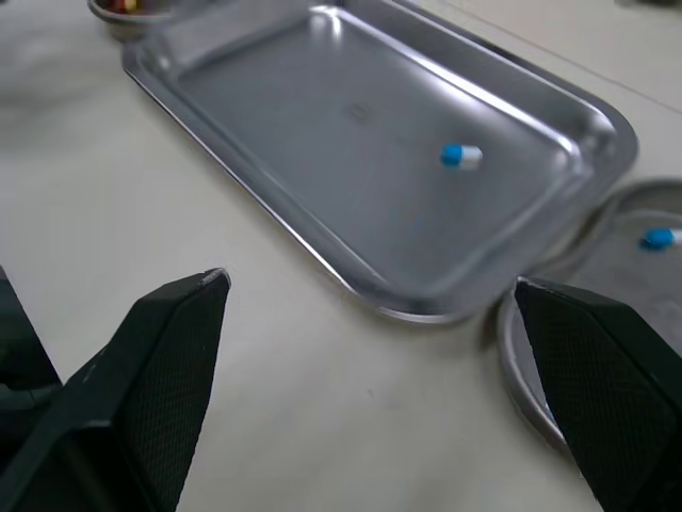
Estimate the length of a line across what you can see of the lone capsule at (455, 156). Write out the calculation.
Physical size ~ 2.6 cm
Endpoints: (440, 156), (482, 156)
Size in the image = 482 - 440 = 42 px
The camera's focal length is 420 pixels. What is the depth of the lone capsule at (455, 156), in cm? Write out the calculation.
Distance from the camera = focal length * physical size / size in the image = 420 * 2.6 / 42 = 26.0 cm
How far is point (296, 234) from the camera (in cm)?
20.0
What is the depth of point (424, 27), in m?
0.314
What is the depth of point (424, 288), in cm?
20.7
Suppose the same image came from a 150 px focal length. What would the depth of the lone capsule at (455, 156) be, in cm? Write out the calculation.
Distance from the camera = focal length * physical size / size in the image = 150 * 2.6 / 42 = 9.3 cm
